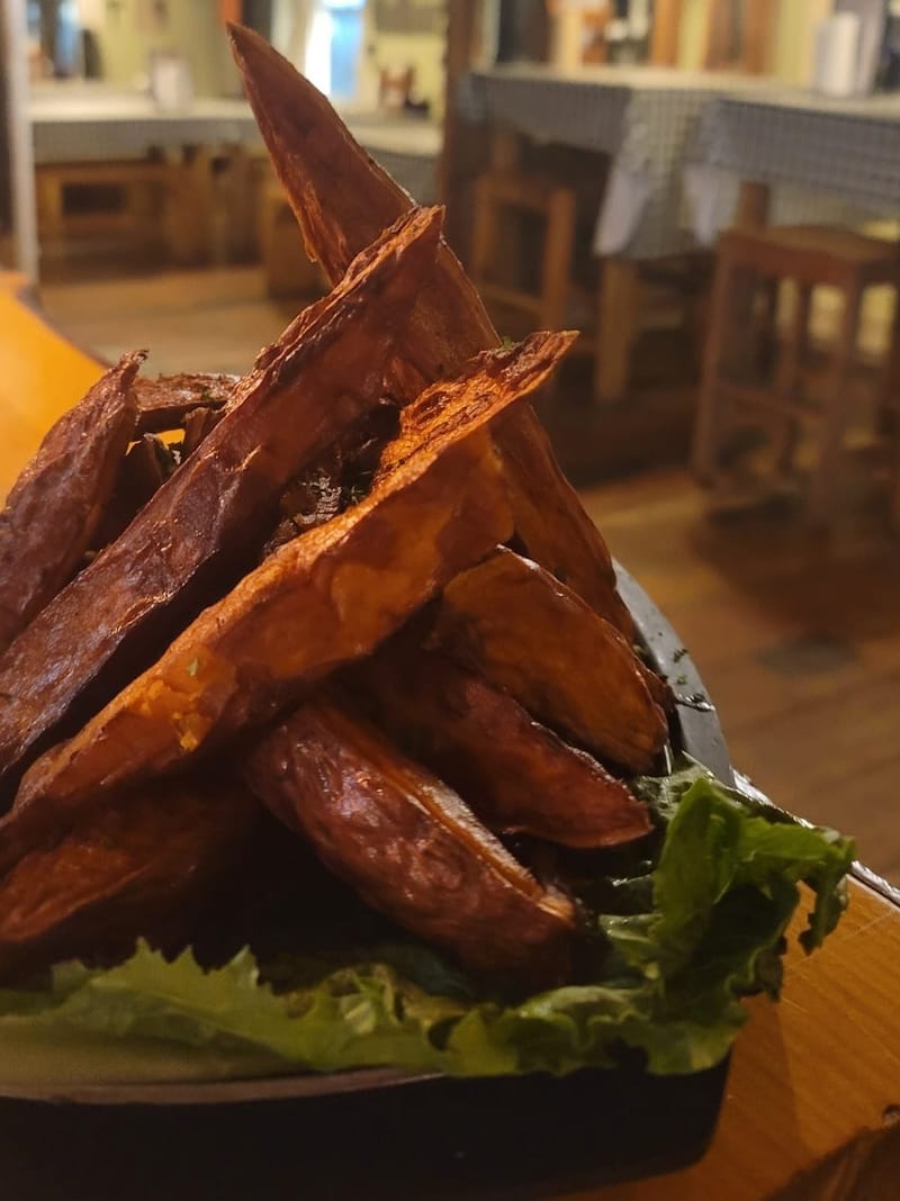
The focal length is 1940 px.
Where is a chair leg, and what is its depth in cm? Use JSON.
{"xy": [835, 412], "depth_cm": 355.2}
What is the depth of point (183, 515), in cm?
176.4
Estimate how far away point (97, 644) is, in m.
1.76
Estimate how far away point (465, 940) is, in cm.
171.5
